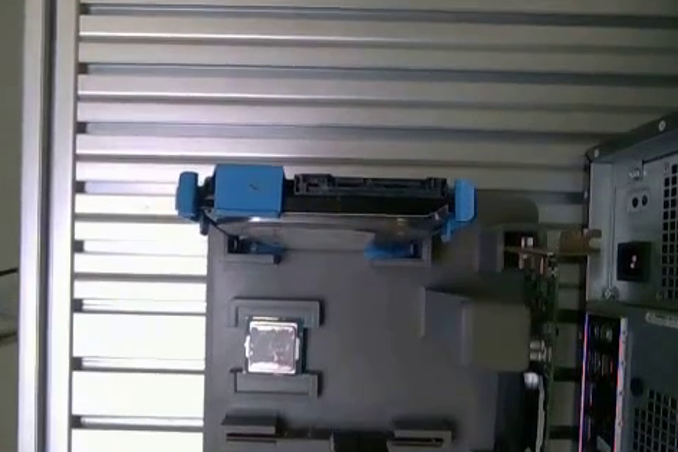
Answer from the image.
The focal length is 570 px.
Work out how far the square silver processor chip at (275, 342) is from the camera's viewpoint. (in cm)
36.1cm
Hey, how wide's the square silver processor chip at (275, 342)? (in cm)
3.5cm
